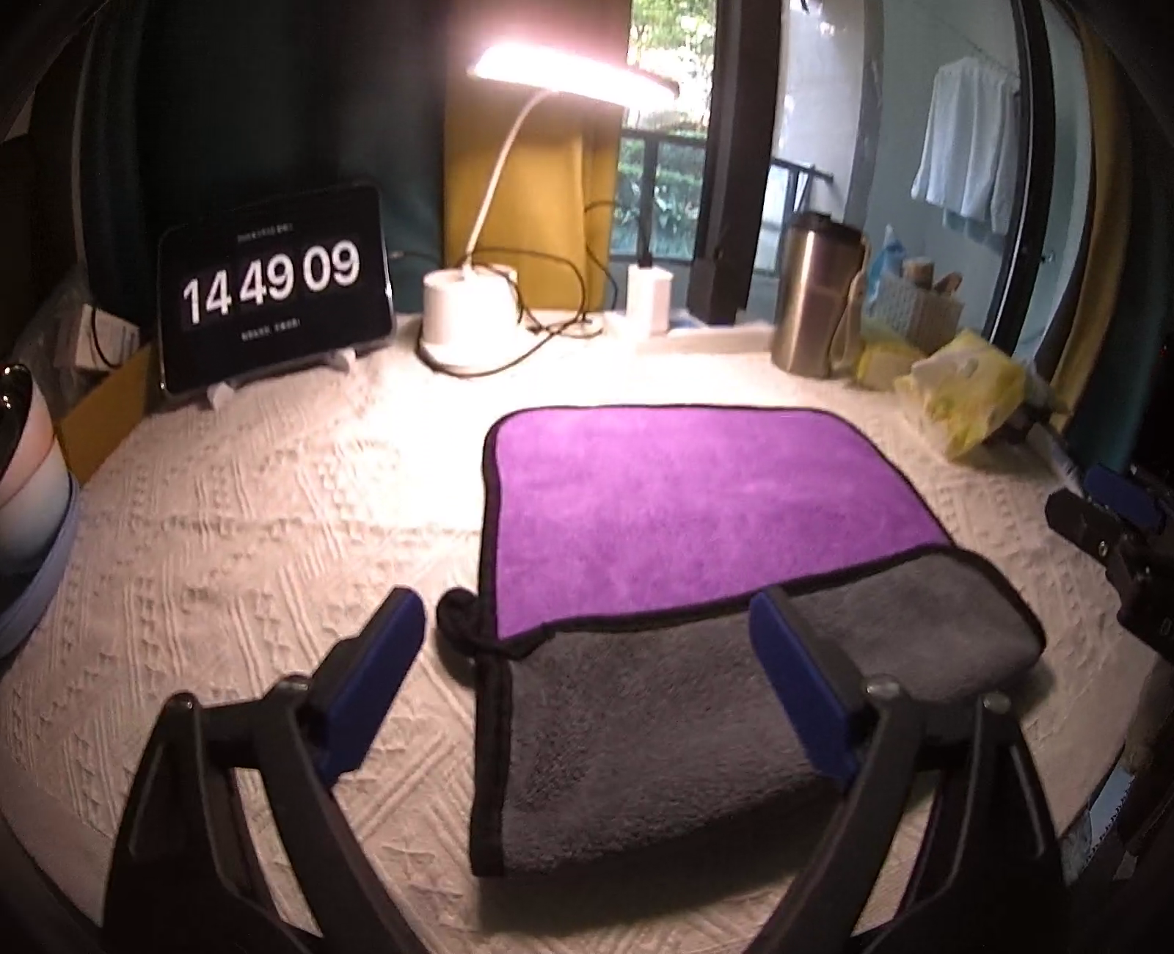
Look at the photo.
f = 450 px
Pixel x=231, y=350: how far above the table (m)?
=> Measured up from the table, pixel x=231, y=350 is at 0.039 m.
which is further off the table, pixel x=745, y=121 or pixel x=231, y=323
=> Of pixel x=745, y=121 and pixel x=231, y=323, pixel x=745, y=121 is higher.
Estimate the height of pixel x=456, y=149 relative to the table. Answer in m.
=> Relative to the table, the height of pixel x=456, y=149 is 0.193 m.
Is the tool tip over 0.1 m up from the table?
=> Nope.
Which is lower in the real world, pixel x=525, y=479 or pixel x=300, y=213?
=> The one that's lower is pixel x=525, y=479.
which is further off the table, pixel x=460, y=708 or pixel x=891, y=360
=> Of pixel x=460, y=708 and pixel x=891, y=360, pixel x=891, y=360 is higher.
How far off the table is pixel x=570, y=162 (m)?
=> Measured up from the table, pixel x=570, y=162 is at 0.178 m.
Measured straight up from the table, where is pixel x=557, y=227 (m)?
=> Relative to the table, the height of pixel x=557, y=227 is 0.110 m.
